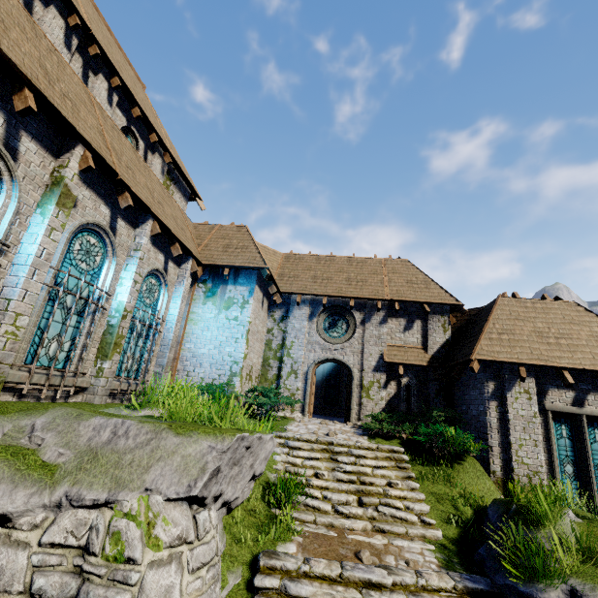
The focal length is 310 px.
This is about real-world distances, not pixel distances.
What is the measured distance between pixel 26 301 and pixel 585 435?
53.0ft

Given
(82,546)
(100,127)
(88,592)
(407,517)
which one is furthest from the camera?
(100,127)

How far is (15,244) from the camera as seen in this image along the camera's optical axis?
6.35m

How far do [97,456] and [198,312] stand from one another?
9.69 m

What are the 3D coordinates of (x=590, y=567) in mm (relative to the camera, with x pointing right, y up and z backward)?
(5277, -4857, -5668)

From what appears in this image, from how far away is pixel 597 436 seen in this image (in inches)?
413

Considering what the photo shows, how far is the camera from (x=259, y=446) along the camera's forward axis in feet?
16.9

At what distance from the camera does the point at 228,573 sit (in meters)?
5.93

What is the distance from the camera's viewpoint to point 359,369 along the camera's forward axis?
48.1 ft

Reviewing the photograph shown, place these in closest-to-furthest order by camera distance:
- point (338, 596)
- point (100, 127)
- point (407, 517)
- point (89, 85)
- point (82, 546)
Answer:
point (82, 546) → point (338, 596) → point (407, 517) → point (100, 127) → point (89, 85)

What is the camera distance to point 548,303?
1331 centimetres

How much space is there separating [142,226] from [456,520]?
12572 mm

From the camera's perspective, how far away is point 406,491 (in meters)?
9.01

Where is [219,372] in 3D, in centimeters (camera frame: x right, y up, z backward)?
(-320, -295, -1241)

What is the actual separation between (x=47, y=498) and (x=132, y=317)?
24.6 feet

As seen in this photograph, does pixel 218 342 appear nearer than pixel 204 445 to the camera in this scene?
No

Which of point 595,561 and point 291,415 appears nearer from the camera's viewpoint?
point 595,561

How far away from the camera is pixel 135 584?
10.0ft

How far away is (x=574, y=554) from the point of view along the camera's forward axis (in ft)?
19.5

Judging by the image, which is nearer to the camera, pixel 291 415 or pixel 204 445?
pixel 204 445

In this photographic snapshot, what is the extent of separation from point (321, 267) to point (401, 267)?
14.6 ft

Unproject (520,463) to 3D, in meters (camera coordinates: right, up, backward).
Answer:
(7.22, -5.36, -10.18)

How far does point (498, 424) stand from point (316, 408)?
428 inches
